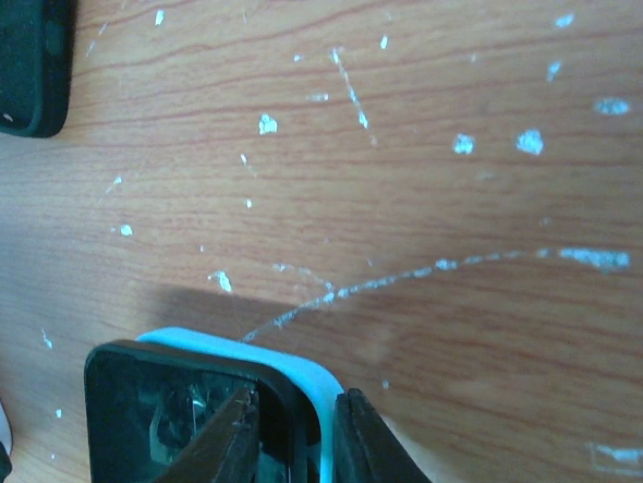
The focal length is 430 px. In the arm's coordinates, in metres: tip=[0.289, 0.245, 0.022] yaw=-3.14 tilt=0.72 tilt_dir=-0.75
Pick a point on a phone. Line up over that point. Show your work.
Phone: pixel (7, 46)
Going straight down, the gripper lands at: (300, 404)
Gap right in the picture ≈ -0.142 m
Gap up in the picture ≈ 0.119 m
Picture right, in the arm's axes = (cos(yaw), sin(yaw)) = (cos(-3.14), sin(-3.14)) = (-1.000, -0.002)
Picture up, in the arm's axes = (-sin(yaw), cos(yaw)) = (0.002, -1.000)
Move = gap right × picture right + gap up × picture up = -0.142 × (-1.000, -0.002) + 0.119 × (0.002, -1.000) = (0.142, -0.119) m
Target = tip + move = (0.289, 0.245) + (0.142, -0.119) = (0.431, 0.126) m
Distance to move = √(0.142² + (-0.119)²) = 0.185 m
Already lined up (within 0.02 m)? 0.185 ≥ 0.02, so no
